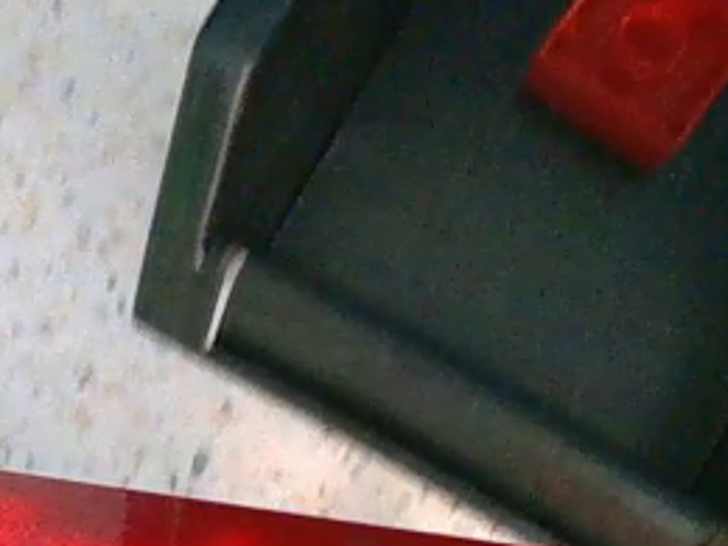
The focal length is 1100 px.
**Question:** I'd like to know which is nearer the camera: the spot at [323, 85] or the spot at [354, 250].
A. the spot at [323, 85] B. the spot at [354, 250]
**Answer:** A. the spot at [323, 85]

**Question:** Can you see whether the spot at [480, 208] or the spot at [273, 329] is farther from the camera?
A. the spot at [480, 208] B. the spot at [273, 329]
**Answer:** A. the spot at [480, 208]

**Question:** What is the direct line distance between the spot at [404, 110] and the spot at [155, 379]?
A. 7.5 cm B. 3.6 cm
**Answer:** A. 7.5 cm

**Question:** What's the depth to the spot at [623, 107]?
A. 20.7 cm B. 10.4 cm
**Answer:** A. 20.7 cm

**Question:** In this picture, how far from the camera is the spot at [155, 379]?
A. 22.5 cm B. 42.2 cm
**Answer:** A. 22.5 cm

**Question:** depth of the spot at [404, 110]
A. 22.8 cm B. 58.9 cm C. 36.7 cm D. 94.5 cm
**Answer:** A. 22.8 cm

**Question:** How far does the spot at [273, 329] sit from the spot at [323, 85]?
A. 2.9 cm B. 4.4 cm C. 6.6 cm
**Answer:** B. 4.4 cm

